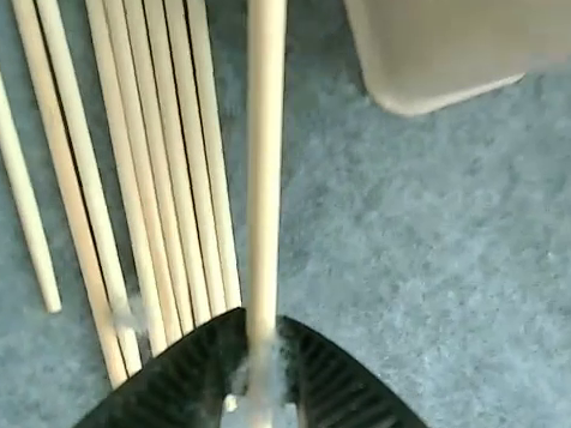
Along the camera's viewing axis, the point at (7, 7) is 6.7 inches out.
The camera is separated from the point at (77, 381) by 7.2 inches.
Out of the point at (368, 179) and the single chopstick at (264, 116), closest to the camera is the single chopstick at (264, 116).
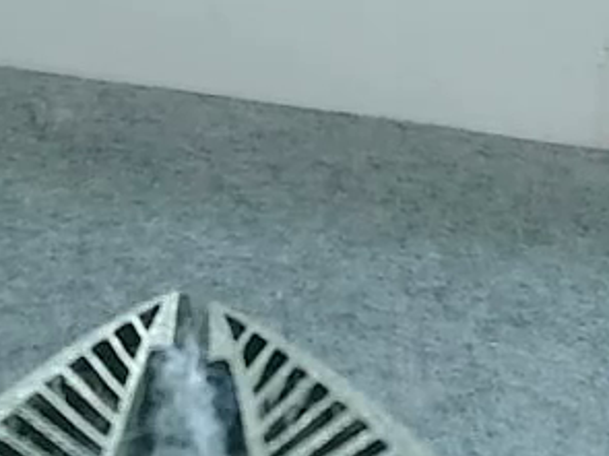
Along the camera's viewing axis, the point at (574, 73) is 18.9 inches out.
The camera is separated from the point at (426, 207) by 16.5 inches.
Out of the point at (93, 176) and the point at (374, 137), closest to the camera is the point at (93, 176).
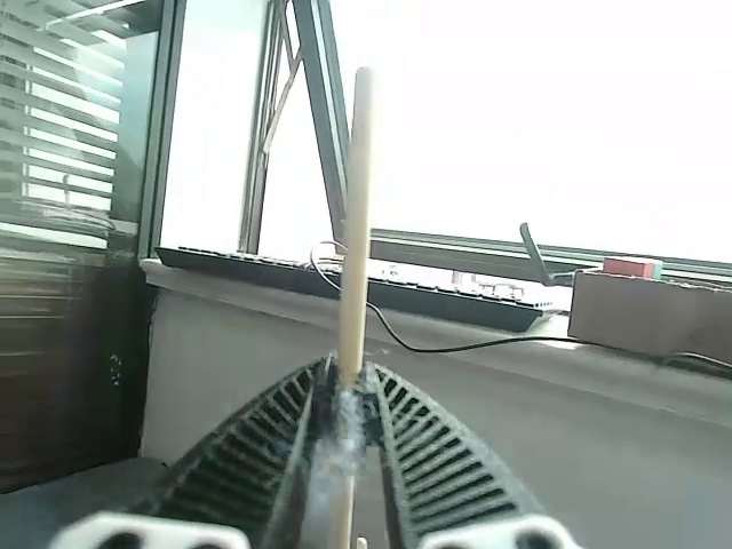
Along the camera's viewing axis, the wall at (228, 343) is 24.1 inches out.
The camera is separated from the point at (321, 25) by 32.3 inches.
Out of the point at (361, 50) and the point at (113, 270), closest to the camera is the point at (113, 270).
